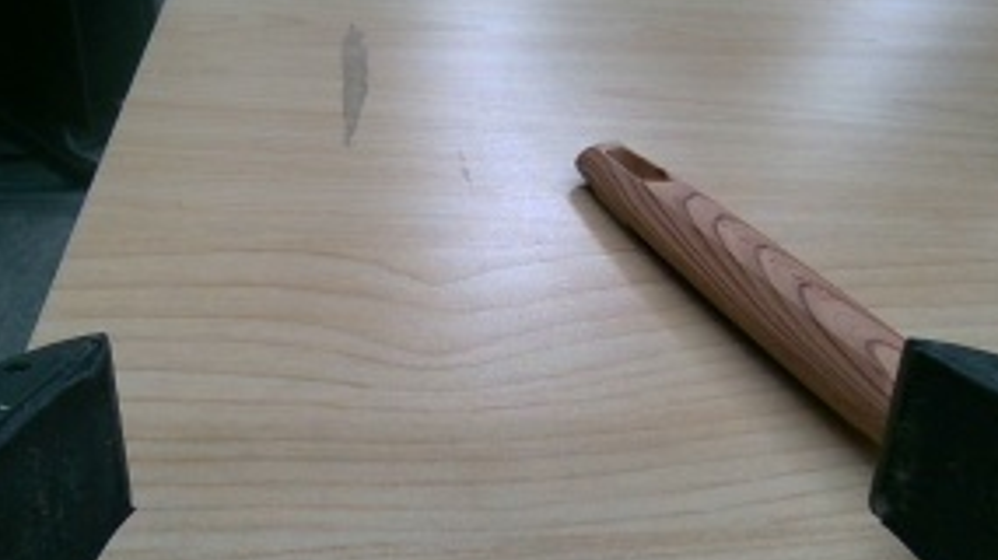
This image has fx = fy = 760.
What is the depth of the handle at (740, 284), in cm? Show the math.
True size ≈ 1.9 cm
Edge pixels: (720, 309), (774, 245)
Size in the image = √((774 − 720)² + (309 − 245)²) = 84 px
Distance from the camera = focal length × true size ÷ size in the image = 760 × 1.9 ÷ 84 = 17.2 cm
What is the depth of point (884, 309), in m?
0.194
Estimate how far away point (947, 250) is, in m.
0.214
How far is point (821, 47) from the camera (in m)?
0.314
